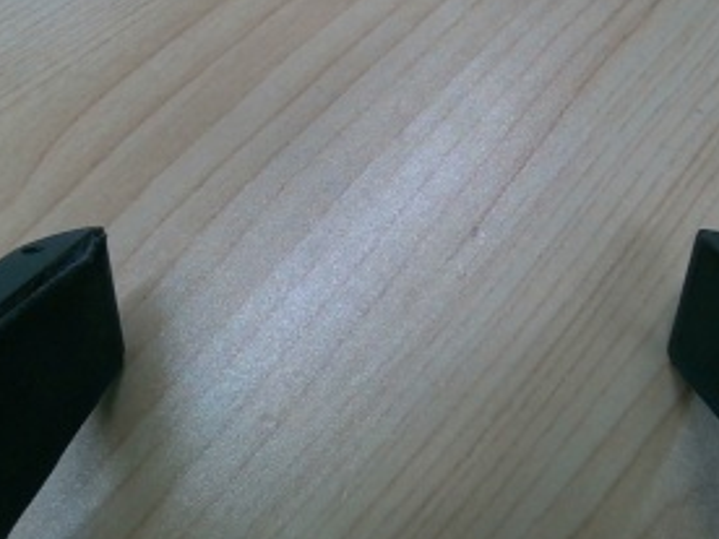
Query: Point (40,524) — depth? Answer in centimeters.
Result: Depth: 8.7 cm.
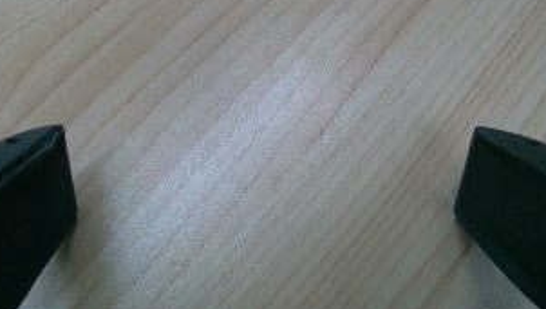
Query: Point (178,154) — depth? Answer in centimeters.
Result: Depth: 10.1 cm.
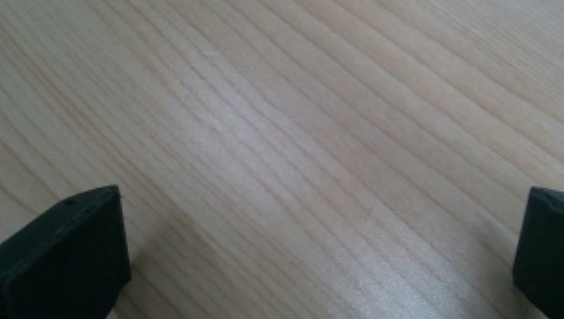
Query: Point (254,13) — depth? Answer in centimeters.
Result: Depth: 13.8 cm.
